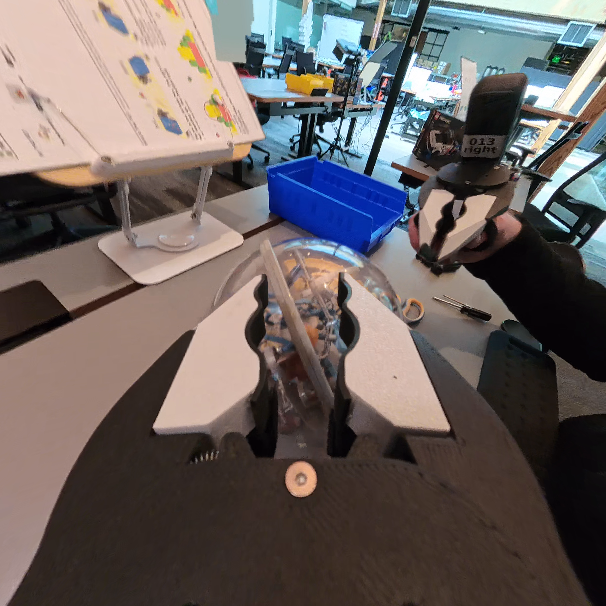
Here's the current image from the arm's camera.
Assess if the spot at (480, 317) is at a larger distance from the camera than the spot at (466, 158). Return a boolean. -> true
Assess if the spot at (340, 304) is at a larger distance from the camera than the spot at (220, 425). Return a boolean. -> true
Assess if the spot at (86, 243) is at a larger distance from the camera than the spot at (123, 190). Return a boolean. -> true
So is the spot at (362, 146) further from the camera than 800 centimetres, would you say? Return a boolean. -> false
